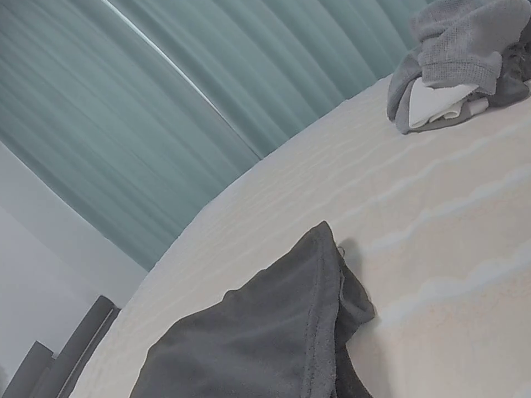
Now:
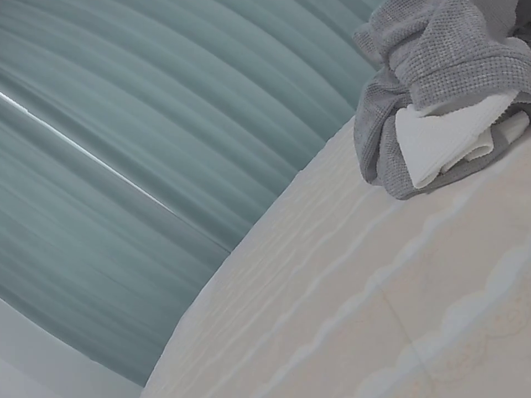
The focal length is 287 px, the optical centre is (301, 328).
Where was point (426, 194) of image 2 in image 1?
[416, 133]
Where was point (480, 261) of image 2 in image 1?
[421, 165]
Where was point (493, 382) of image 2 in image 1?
[402, 204]
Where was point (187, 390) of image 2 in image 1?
[215, 245]
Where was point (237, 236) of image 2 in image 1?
[270, 144]
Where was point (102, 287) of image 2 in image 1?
[130, 168]
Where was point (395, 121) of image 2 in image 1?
[413, 84]
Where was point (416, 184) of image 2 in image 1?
[410, 126]
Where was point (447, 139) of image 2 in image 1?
[434, 103]
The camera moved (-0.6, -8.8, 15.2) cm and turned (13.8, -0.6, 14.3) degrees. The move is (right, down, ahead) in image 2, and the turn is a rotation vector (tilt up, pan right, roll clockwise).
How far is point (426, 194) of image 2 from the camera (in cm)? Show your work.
In image 1: (416, 133)
Lens distortion: too large to triangulate
Depth by eye ≈ 20.4 cm
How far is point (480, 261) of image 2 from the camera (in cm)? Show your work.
In image 1: (421, 165)
Lens distortion: too large to triangulate
Depth by eye ≈ 13.0 cm
